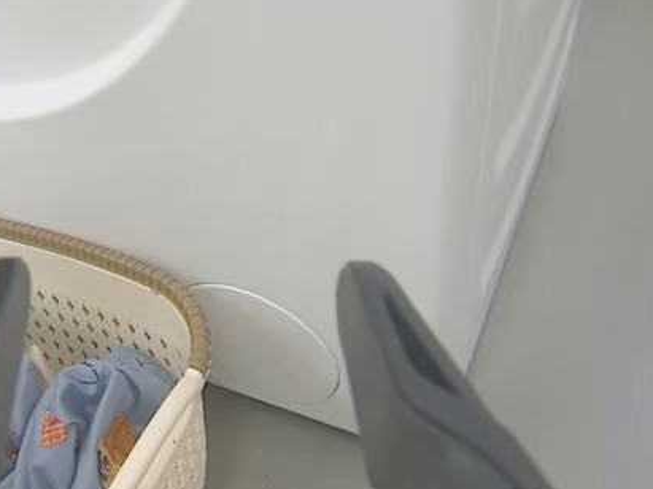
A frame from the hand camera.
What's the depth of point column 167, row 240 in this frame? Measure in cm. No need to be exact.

44

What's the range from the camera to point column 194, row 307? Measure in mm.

424

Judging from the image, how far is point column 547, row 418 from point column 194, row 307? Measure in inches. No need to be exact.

10

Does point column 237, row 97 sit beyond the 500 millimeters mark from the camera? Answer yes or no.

no

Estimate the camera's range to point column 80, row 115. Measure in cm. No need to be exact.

39

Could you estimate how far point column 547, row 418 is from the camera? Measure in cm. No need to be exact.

54

